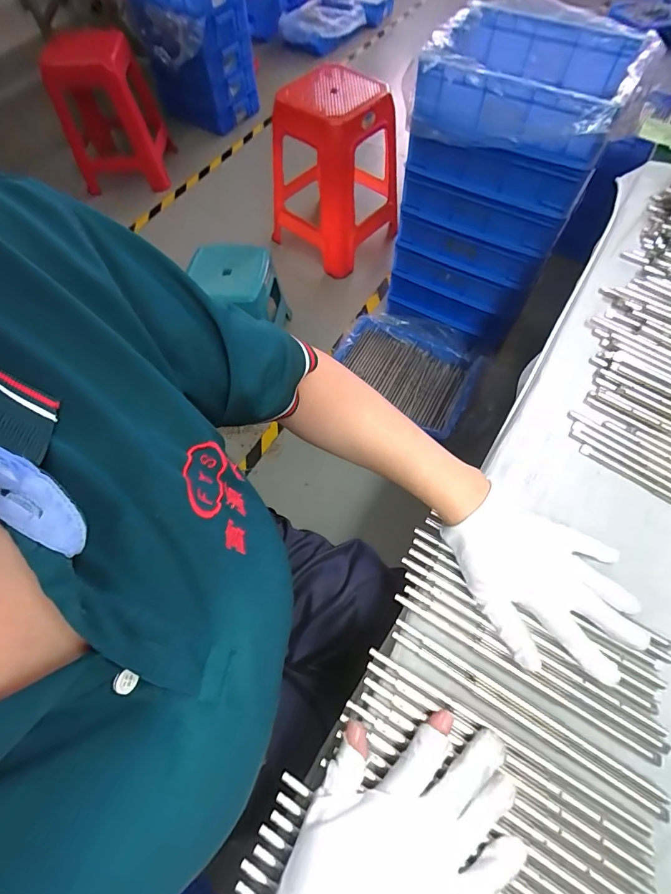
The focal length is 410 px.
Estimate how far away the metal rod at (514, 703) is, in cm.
30.8
